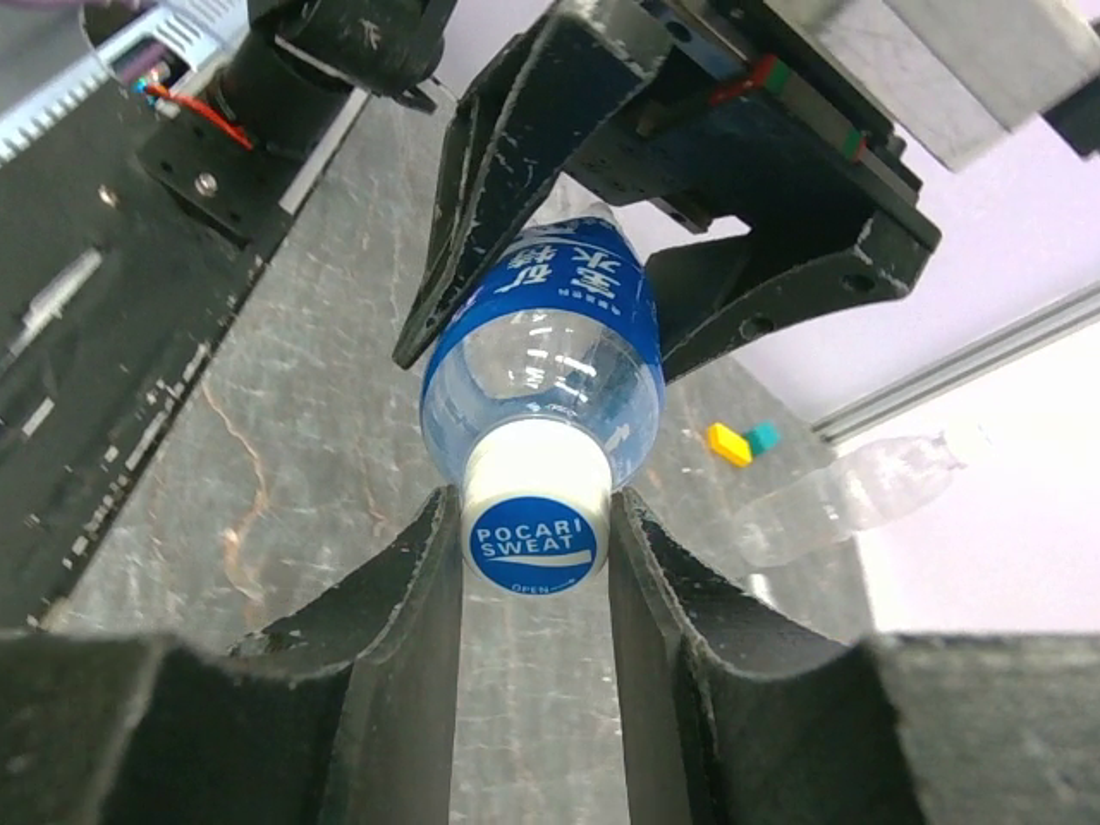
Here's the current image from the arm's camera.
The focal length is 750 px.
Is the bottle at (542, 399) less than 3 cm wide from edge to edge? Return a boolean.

False

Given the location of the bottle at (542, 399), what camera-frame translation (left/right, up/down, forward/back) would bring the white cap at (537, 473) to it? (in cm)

0.1 cm right, 1.4 cm up, 2.1 cm forward.

